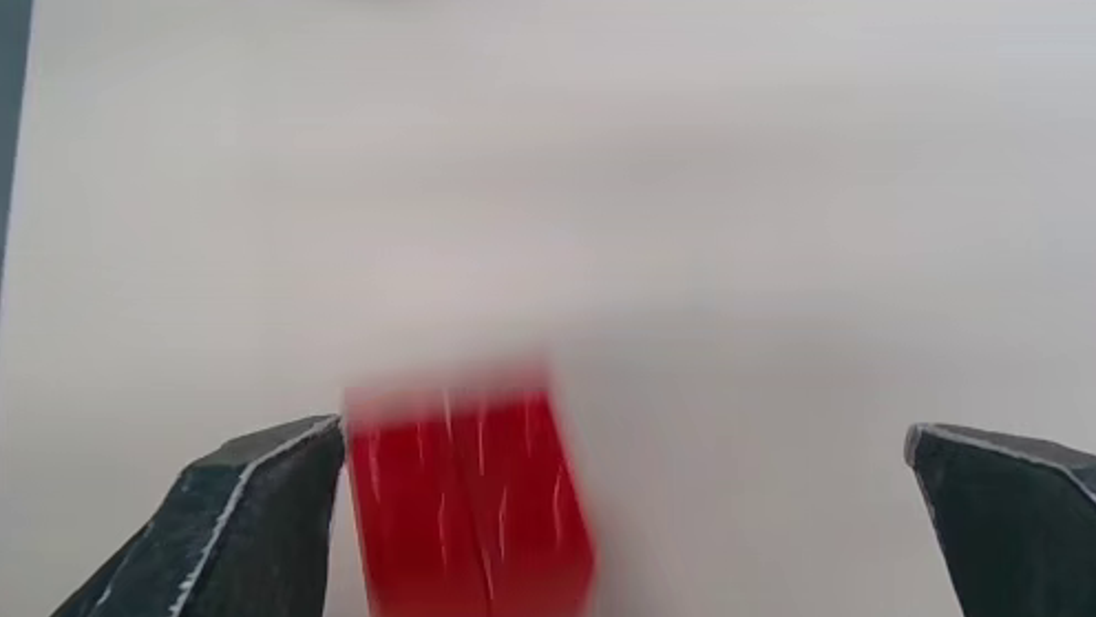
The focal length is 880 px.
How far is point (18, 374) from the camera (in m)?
0.167
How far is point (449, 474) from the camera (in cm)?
12.5
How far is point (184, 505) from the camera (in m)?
0.071
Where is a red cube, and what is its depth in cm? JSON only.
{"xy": [467, 525], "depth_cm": 12.1}
